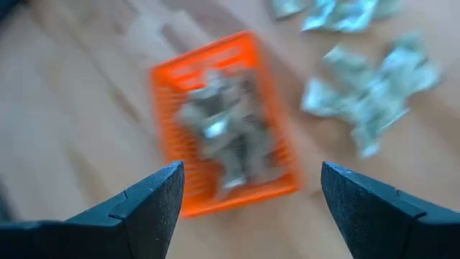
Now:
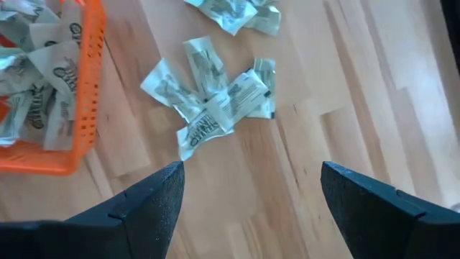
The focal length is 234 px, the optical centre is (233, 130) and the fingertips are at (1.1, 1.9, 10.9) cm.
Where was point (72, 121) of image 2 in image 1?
[269, 154]
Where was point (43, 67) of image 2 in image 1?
[237, 119]
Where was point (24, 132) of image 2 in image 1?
[245, 172]
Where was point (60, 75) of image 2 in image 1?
[245, 121]
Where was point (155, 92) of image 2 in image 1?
[319, 106]
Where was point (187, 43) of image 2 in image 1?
[325, 58]
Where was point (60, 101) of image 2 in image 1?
[252, 142]
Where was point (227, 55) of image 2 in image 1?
[364, 50]
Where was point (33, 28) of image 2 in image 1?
[225, 94]
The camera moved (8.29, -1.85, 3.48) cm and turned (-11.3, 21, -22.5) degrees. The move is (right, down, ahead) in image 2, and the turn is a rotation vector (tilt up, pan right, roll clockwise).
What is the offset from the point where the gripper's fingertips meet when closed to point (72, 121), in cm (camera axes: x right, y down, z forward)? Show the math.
Same point in image 1: (269, 154)
Lens distortion: small
With the camera's turn undone = (269, 154) rotated by (11.3, -21, 22.5) degrees = (181, 103)
Disparity in x = 181 − 72 = 109 px
Pixels from centre = 181 − 233 = -52 px
Depth = (focal length × move right − pixels from centre × move ahead) ÷ disparity = (234 × 8.29 − (-52) × 3.48) ÷ 109 = (1939.86 − (-180.96)) ÷ 109 = 2120.82 ÷ 109 = 19.5 cm
Right of the camera ≈ -13.6 cm
Down from the camera ≈ -0.8 cm
Offset = (right, down, depth) − fingertips = (-13.6, -0.8, 19.5) − (1.1, 1.9, 10.9) = (-14.7, -2.7, 8.6) cm
Is that point where the fingertips would close? no
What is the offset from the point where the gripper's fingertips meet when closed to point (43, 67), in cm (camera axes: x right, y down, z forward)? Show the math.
Same point in image 1: (237, 119)
Lens distortion: small
With the camera's turn undone = (237, 119) rotated by (11.3, -21, 22.5) degrees = (163, 55)
Disparity in x = 163 − 43 = 120 px
Pixels from centre = 163 − 233 = -70 px
Depth = (focal length × move right − pixels from centre × move ahead) ÷ disparity = (234 × 8.29 − (-70) × 3.48) ÷ 120 = (1939.86 − (-243.6)) ÷ 120 = 2183.46 ÷ 120 = 18.2 cm
Right of the camera ≈ -15.0 cm
Down from the camera ≈ -4.9 cm
Offset = (right, down, depth) − fingertips = (-15.0, -4.9, 18.2) − (1.1, 1.9, 10.9) = (-16.1, -6.8, 7.3) cm
Is that point where the fingertips would close? no
